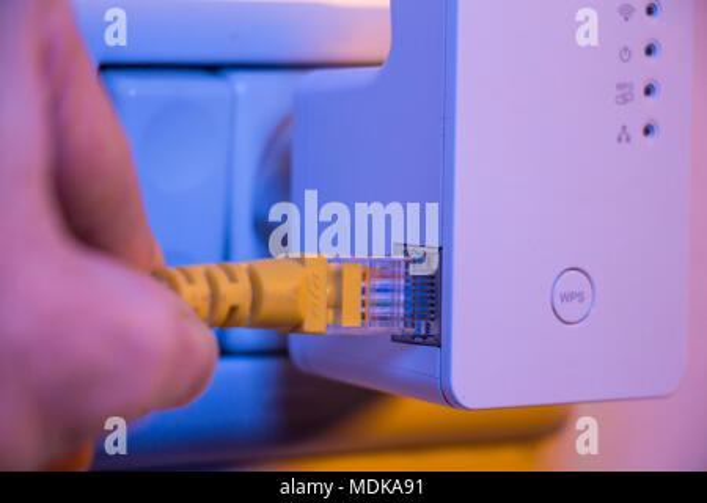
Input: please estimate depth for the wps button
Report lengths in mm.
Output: 197 mm.
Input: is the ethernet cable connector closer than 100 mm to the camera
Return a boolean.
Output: False
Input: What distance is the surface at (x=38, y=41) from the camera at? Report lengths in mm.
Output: 136 mm.
